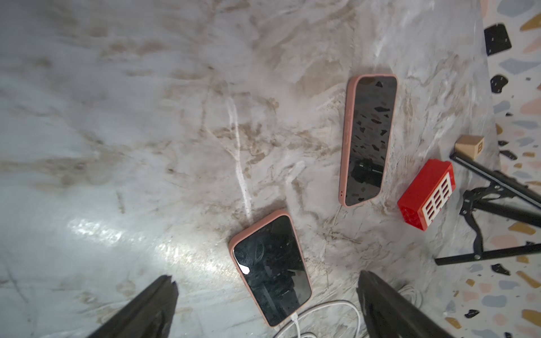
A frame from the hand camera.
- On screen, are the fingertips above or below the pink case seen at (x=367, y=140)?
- Below
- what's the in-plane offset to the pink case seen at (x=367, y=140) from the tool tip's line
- Right: 0.123 metres / up: 0.019 metres
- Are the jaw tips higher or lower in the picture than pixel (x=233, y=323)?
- Higher
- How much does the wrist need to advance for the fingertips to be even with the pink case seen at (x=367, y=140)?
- 0.163 metres
